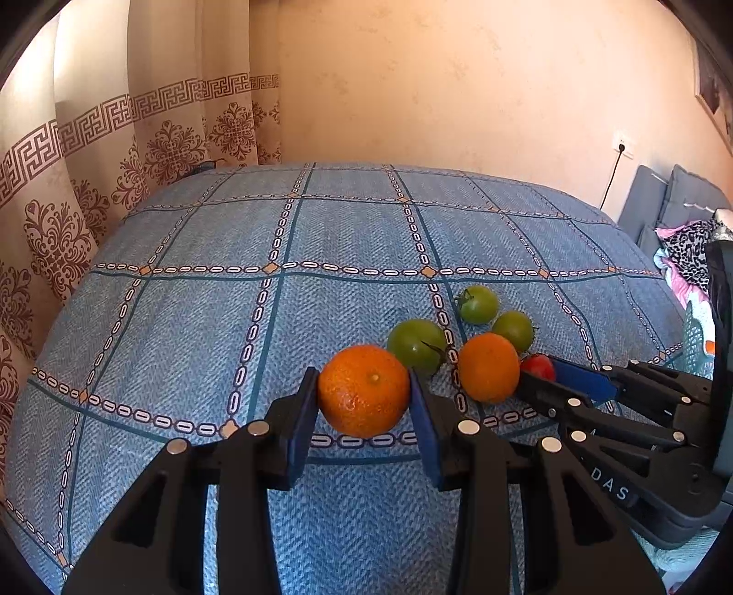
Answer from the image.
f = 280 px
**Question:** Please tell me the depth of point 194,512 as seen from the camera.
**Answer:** 4.7 centimeters

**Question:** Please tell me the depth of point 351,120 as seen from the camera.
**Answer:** 84.8 centimeters

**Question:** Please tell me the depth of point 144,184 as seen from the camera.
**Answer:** 30.6 centimeters

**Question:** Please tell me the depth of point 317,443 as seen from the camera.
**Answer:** 12.6 centimeters

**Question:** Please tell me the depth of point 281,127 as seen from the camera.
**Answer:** 85.3 centimeters

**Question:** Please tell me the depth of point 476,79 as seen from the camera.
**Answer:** 70.4 centimeters

